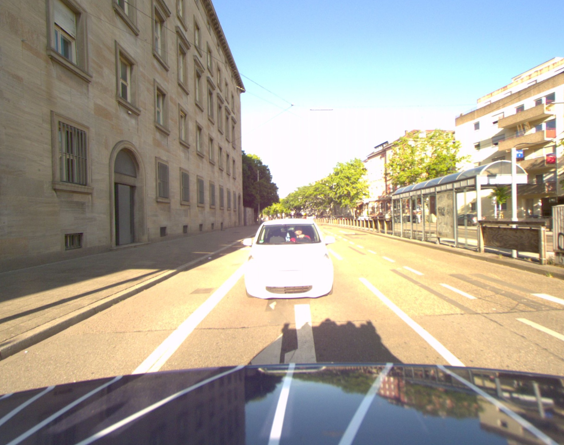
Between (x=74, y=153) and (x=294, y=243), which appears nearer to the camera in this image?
(x=294, y=243)

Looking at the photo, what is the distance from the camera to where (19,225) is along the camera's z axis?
8.09 meters

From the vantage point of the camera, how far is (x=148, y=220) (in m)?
14.9

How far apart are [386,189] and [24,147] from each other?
61553 mm

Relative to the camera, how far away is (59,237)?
9397mm

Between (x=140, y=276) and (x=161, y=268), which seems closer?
(x=140, y=276)

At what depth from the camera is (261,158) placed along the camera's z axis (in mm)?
61389

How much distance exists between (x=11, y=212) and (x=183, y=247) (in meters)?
7.44

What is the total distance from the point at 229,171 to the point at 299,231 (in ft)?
94.1

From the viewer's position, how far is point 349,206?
68462mm

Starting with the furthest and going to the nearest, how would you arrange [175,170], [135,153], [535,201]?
1. [535,201]
2. [175,170]
3. [135,153]

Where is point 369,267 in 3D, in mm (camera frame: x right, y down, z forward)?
(2703, 1377, 8832)

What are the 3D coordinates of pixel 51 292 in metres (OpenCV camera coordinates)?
(-4.97, 1.51, 6.41)

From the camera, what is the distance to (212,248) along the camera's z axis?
587 inches

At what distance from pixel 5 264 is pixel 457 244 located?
16.0 metres

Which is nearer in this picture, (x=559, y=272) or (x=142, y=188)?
(x=559, y=272)

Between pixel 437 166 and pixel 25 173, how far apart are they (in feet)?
147

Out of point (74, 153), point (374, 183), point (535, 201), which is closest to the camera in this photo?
point (74, 153)

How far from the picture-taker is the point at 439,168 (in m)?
43.3

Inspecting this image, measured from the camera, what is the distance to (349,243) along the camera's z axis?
1581cm

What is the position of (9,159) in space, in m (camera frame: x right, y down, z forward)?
(-7.17, -1.68, 7.87)

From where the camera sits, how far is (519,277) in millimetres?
6832

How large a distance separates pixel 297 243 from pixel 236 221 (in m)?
30.8
